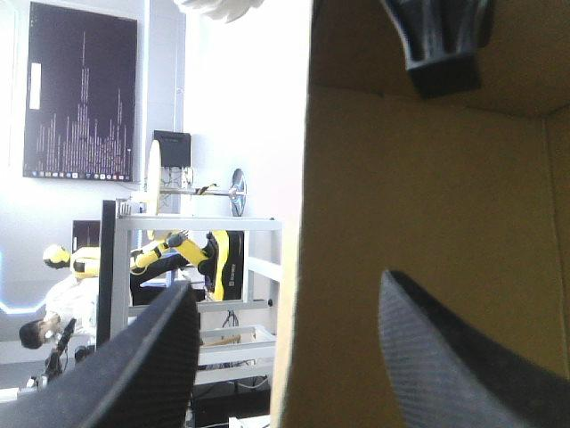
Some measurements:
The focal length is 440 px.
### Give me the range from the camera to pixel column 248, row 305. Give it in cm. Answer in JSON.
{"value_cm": 287.7}

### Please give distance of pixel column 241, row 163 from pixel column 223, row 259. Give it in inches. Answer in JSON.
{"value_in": 30.0}

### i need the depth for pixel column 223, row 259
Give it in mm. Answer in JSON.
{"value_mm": 3291}

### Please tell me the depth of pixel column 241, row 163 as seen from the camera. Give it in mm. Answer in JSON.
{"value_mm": 3459}

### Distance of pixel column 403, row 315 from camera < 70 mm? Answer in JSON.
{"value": false}

